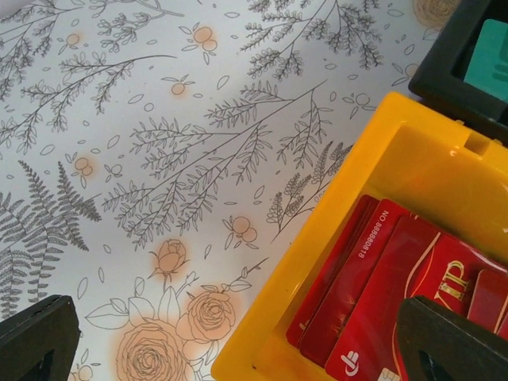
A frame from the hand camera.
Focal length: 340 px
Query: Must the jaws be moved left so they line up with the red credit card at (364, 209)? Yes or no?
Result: No
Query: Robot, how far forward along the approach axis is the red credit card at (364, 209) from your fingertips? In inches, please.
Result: 3.5
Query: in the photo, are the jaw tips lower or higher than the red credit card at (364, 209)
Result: Lower
